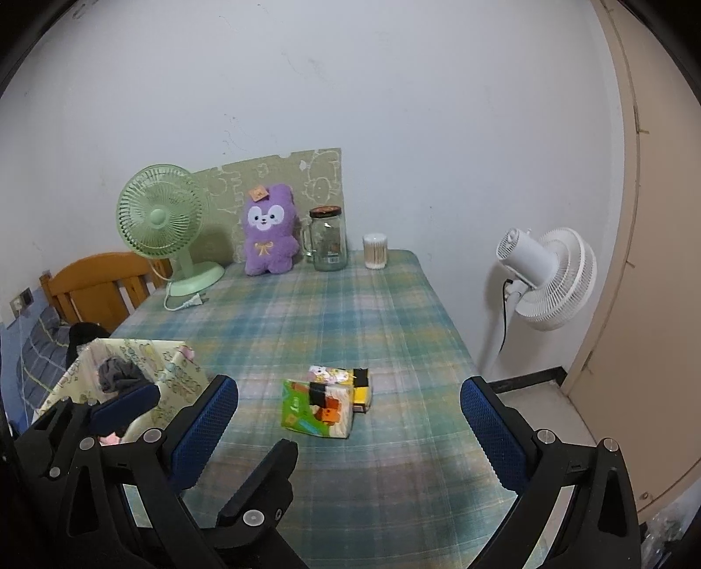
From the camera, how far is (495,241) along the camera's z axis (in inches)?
28.10

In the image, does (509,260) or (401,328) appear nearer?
(401,328)

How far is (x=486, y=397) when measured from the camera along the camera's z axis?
3.51 inches

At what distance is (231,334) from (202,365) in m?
0.08

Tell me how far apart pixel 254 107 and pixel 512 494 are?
857 millimetres

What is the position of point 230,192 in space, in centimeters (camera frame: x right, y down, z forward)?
(-31.8, -29.5, 63.4)

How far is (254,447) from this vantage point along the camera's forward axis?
0.25m

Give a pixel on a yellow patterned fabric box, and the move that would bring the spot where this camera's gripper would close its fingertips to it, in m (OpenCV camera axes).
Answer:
(175,372), offset (-0.174, 0.034, 0.094)

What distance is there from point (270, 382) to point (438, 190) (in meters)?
0.61

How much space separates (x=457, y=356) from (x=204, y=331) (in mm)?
428

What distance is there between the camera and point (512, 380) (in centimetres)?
105.5

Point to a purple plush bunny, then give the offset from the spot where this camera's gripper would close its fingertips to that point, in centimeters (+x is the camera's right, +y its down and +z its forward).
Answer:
(268,230), offset (-18.7, -20.3, 46.7)

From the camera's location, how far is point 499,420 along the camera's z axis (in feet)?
0.25

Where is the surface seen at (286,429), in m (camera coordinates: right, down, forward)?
(-0.069, 0.142, 0.270)

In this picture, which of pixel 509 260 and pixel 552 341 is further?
pixel 552 341

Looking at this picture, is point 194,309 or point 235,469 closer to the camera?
point 235,469

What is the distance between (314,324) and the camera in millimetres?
446

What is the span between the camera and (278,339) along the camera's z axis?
416mm

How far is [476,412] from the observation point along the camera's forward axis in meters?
0.09
